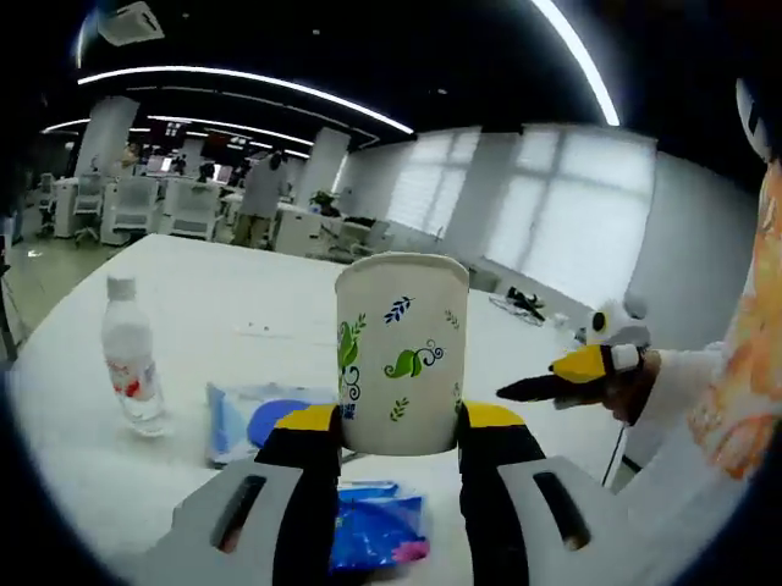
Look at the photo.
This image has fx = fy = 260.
<question>At which pixel can you see the paper cup, and how far away, in inches?</question>
<answer>(401,354), 3.5 inches</answer>
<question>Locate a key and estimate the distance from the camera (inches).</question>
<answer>The camera can't see the key from here.</answer>
<question>Locate a white table and estimate the distance from the camera (inches).</question>
<answer>(208,275), 21.5 inches</answer>
